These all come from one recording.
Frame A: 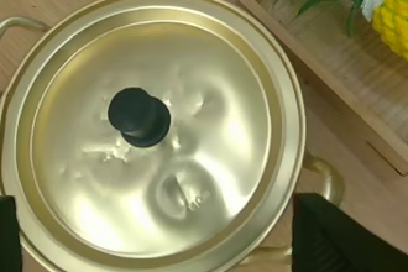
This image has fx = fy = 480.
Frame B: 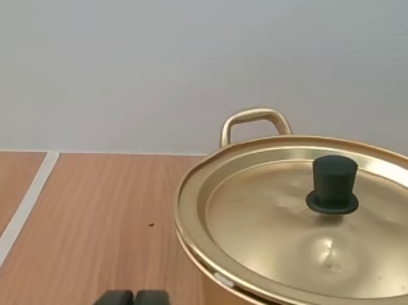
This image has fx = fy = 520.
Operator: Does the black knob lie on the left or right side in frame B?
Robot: right
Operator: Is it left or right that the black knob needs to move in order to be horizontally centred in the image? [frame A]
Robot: right
